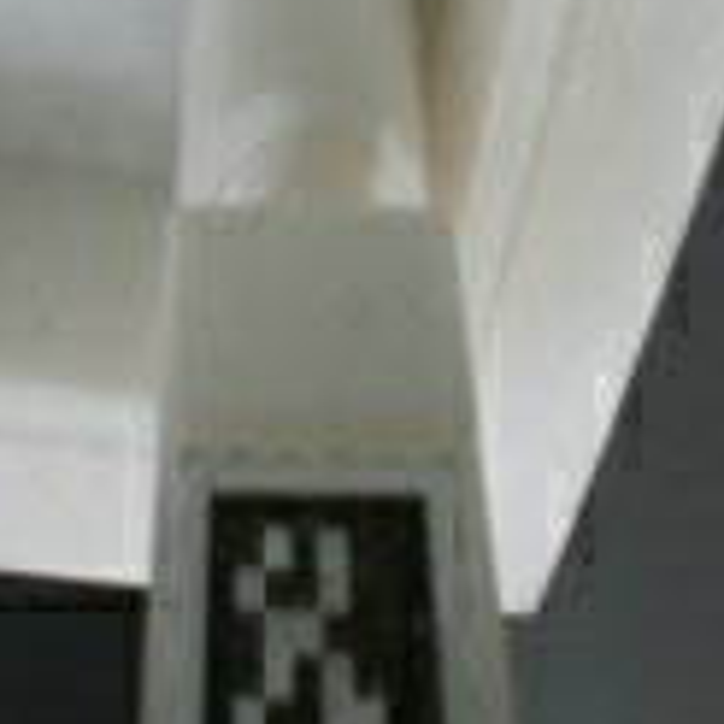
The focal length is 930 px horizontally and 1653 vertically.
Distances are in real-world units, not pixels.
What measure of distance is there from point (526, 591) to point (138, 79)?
0.079m

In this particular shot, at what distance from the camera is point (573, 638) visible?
8.69 inches

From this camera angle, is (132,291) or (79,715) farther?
(79,715)

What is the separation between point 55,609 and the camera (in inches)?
8.07

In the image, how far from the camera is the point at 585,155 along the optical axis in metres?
0.115

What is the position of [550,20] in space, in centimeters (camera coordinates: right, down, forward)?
(2.1, -2.1, 10.6)

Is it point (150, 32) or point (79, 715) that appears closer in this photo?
point (150, 32)

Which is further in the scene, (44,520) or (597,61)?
(44,520)

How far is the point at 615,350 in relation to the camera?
0.432ft

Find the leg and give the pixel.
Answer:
(320, 426)

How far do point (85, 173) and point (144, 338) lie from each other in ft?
0.068

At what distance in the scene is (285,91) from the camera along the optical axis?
110mm

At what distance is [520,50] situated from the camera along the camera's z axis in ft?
0.353

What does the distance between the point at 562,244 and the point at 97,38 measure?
68mm

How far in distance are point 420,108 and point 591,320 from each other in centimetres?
2.8

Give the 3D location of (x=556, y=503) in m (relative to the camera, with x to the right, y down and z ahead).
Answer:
(0.030, 0.012, 0.147)

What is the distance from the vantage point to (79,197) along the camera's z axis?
14.4 cm

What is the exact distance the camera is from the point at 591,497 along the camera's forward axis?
196mm
